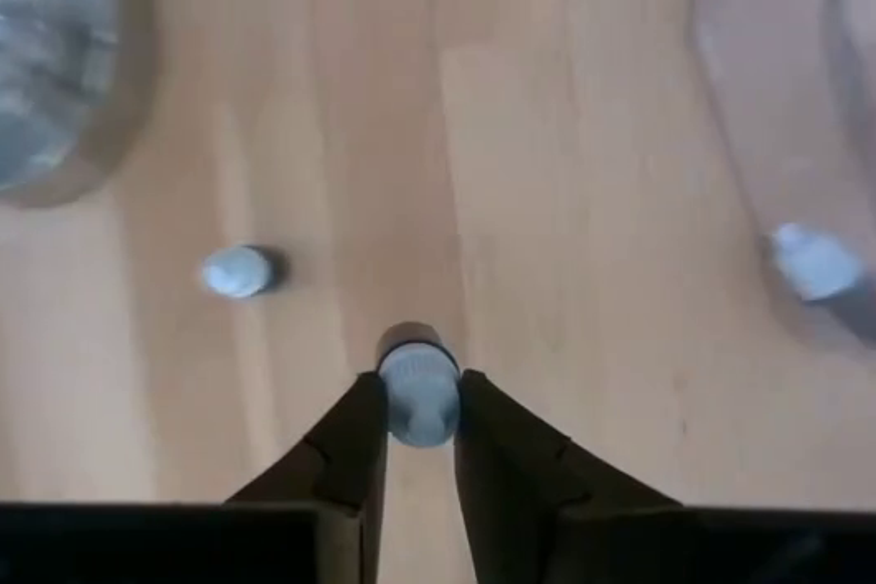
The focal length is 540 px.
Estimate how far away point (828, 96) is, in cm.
18.4
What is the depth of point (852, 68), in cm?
18.3
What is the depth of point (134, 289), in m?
0.228
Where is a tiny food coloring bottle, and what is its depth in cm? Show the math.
Location: (414, 380)
Endpoints: (386, 385), (457, 385)
Apparent size = 457 - 386 = 71 px
True size ~ 1.3 cm
Distance from the camera = focal length * true size / apparent size = 540 * 1.3 / 71 = 9.9 cm
